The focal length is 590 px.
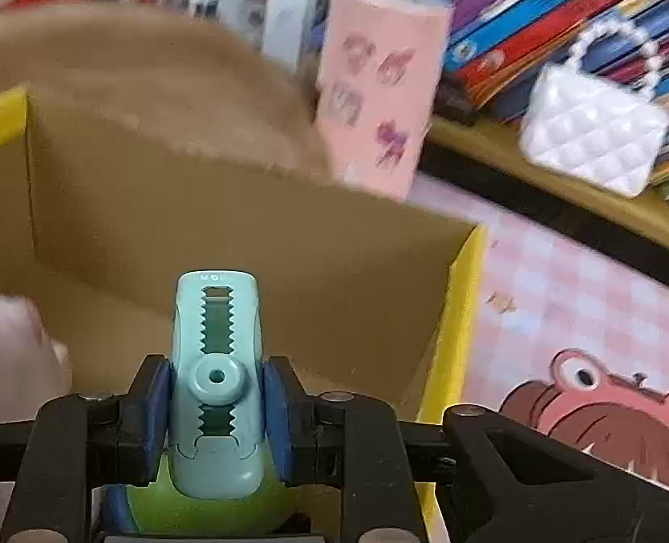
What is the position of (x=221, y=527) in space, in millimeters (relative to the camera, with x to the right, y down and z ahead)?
(-37, 93, 201)

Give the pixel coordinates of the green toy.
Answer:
(204, 508)

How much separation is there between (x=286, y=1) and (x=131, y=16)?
0.171m

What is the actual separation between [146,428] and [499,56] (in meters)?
0.535

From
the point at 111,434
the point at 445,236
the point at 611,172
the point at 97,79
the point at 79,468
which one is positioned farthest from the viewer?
the point at 611,172

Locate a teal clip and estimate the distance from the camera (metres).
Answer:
(218, 383), 0.131 metres

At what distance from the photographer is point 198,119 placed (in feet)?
1.215

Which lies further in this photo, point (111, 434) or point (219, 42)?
point (219, 42)

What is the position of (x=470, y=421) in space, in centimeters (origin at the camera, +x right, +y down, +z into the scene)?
(2.2, 2.4, 9.3)

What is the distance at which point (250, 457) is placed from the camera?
0.127 metres

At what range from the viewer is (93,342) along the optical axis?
0.306 metres

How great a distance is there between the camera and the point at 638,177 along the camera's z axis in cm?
48.4

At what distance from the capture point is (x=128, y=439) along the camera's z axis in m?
0.090

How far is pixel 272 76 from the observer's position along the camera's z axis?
443 millimetres

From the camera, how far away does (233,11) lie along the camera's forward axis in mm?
663

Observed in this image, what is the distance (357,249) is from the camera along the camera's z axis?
0.267 m

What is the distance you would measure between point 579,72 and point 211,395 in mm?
464

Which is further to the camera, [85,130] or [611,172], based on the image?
[611,172]

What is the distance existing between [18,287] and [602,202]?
0.465m
